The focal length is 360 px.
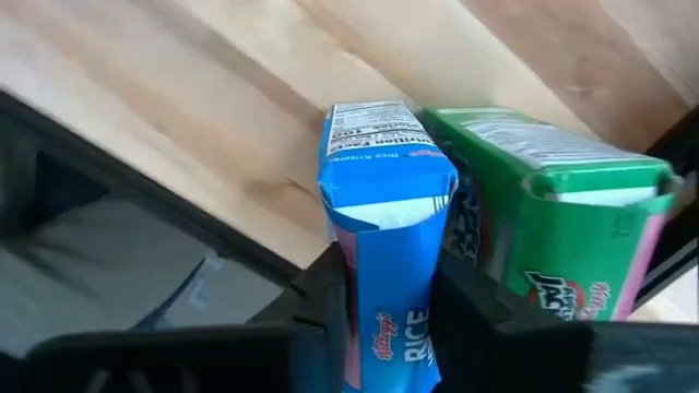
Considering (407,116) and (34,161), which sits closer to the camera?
(407,116)

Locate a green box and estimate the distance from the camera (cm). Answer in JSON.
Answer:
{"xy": [552, 218], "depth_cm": 8.9}

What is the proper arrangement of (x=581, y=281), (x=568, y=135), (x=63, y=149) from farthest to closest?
(x=63, y=149)
(x=568, y=135)
(x=581, y=281)

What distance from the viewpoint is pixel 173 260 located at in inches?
9.86

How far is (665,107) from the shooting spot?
206 mm

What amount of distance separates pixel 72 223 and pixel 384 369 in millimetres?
250

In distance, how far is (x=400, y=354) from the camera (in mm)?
95

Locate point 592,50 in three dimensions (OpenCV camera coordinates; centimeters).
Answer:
(13.0, -8.0, 19.2)

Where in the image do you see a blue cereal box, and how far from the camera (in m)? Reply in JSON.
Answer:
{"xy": [384, 218], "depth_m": 0.082}

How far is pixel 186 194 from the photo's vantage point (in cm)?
22.3

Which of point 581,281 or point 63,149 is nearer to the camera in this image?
point 581,281

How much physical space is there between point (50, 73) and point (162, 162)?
2.81 inches

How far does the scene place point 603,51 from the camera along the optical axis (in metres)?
0.192

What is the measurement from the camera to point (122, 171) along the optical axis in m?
0.214

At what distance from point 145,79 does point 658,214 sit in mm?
231

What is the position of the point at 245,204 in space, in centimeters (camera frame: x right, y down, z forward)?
(-7.1, 0.5, 22.7)

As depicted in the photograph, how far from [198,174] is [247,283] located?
0.088m

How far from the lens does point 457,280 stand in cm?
7.7

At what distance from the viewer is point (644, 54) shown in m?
0.193
